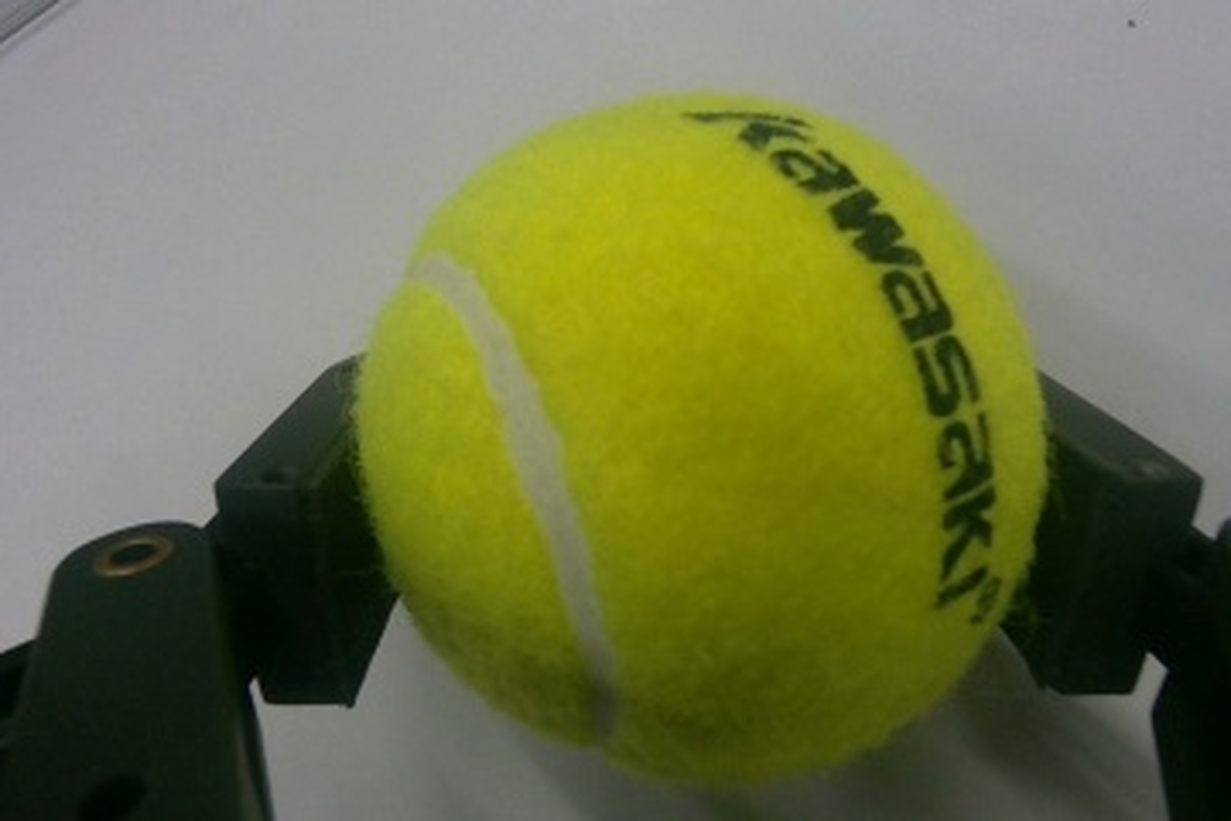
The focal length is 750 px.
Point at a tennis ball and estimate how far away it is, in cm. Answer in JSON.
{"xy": [702, 442], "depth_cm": 4.3}
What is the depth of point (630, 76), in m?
0.149
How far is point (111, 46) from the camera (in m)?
0.180
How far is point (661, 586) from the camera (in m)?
0.044
